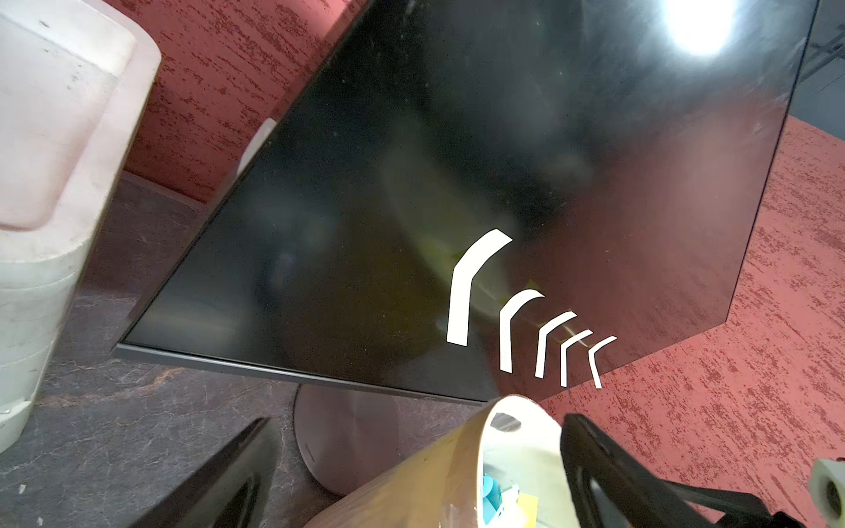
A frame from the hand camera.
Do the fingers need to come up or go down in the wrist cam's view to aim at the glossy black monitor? up
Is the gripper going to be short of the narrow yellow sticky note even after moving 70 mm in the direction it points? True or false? true
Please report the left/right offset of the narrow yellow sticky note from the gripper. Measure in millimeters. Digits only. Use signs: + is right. +111
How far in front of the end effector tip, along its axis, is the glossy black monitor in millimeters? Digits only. 80
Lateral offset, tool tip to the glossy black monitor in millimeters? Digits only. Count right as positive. +62
